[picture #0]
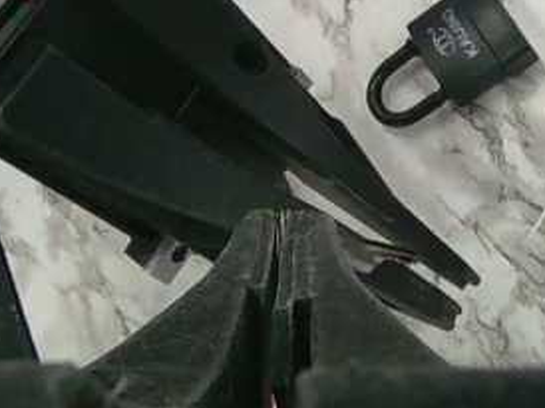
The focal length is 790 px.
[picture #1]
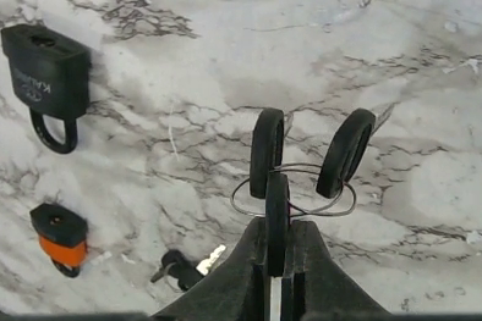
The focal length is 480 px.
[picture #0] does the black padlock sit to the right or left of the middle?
Right
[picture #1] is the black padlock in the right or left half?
Left
